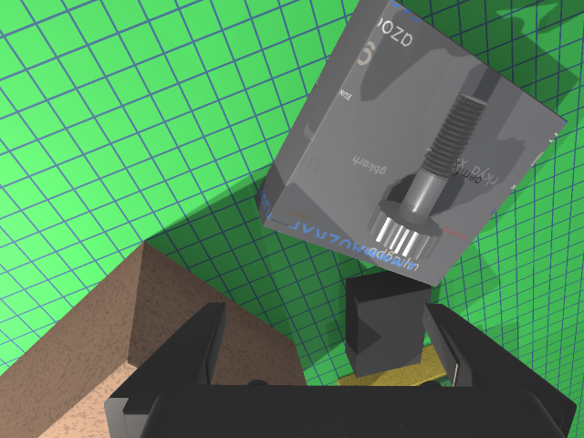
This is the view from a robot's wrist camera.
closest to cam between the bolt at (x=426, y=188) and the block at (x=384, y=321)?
Of the bolt at (x=426, y=188) and the block at (x=384, y=321), the camera is closer to the bolt.

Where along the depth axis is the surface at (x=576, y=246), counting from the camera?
The surface at (x=576, y=246) lies at roughly 35.8 cm from the camera.

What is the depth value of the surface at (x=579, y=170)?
The surface at (x=579, y=170) is at a depth of 31.5 cm.

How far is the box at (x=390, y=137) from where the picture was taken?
As far as I can tell, the box at (x=390, y=137) is 22.4 cm from the camera.

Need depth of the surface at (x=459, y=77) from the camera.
The surface at (x=459, y=77) sits 21.5 cm from the camera.

